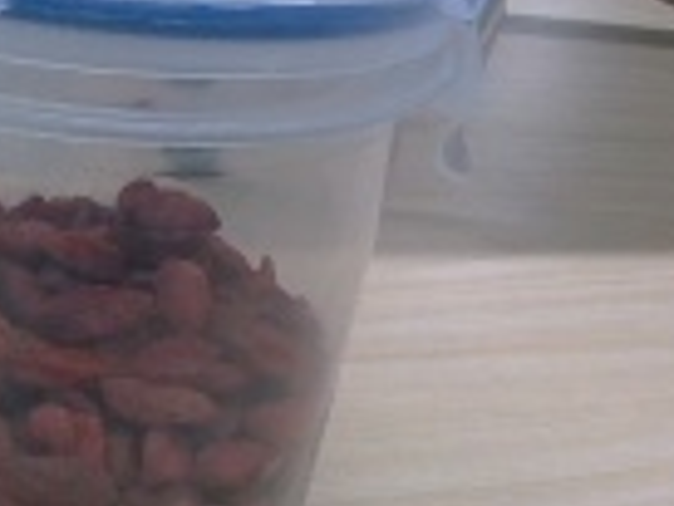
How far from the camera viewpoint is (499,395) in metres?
0.254

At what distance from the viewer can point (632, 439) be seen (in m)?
0.250

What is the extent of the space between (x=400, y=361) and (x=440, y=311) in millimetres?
29

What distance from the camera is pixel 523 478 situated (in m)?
0.228

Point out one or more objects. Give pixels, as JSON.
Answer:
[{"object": "container", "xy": [46, 218]}]

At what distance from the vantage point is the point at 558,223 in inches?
13.68

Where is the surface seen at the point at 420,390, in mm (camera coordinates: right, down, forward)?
(20, 33, 250)

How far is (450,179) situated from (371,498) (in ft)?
0.551

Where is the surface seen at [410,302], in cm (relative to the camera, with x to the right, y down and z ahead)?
(2.0, 1.3, 28.5)

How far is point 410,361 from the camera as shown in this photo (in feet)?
0.855

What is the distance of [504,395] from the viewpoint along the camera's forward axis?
10.01 inches

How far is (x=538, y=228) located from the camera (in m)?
0.342

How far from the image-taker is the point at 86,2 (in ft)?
0.364
